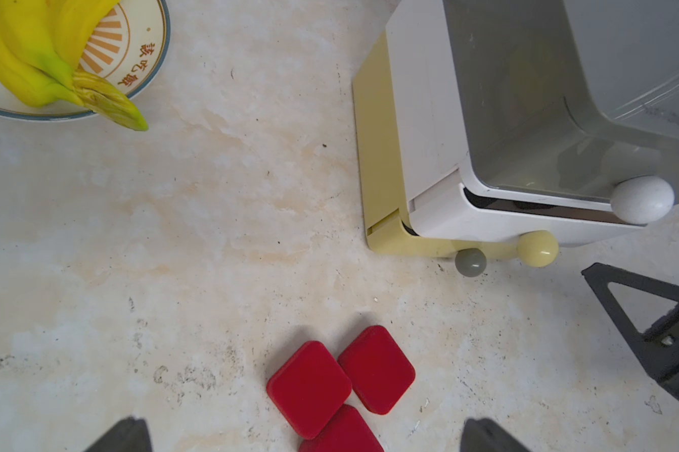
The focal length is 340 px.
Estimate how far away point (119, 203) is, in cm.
28.2
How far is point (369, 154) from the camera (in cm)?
34.4
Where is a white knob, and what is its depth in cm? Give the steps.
Pixel: (642, 198)
Edge pixels: (635, 178), (650, 221)
Size in pixels = √((650 - 635)² + (221 - 178)²) = 46 px
Actual size ≈ 2.6 cm
Distance = focal length × actual size / size in pixels = 340 × 2.6 / 46 = 19.2 cm
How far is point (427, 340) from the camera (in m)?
0.341
